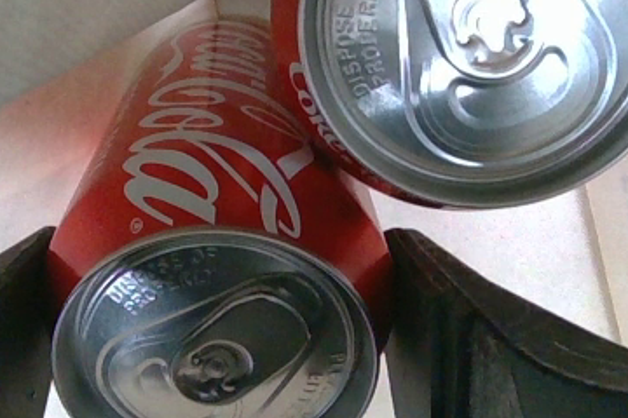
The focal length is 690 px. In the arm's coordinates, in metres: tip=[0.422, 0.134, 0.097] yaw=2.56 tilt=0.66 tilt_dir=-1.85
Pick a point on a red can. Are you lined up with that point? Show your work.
Red can: at (211, 349)
Going straight down, the gripper lands at: (227, 240)
Gap right in the image: about 0.008 m (measured in the arm's xy plane; from this camera angle, the point appears left of the landing spot)
Gap up in the image: about -0.003 m
Image right, in the arm's axes = (cos(yaw), sin(yaw)) = (cos(2.56), sin(2.56)) = (-0.836, 0.549)
Image up, in the arm's axes = (-sin(yaw), cos(yaw)) = (-0.549, -0.836)
Move = gap right * image right + gap up * image up = 0.008 * (-0.836, 0.549) + (-0.003) * (-0.549, -0.836) = (-0.005, 0.007) m
Goal = tip + move = (0.422, 0.134) + (-0.005, 0.007) = (0.417, 0.141) m
Distance to move = sqrt((-0.005)^2 + 0.007^2) = 0.009 m
Lined up (within 0.02 m)? 0.009 < 0.02, so yes
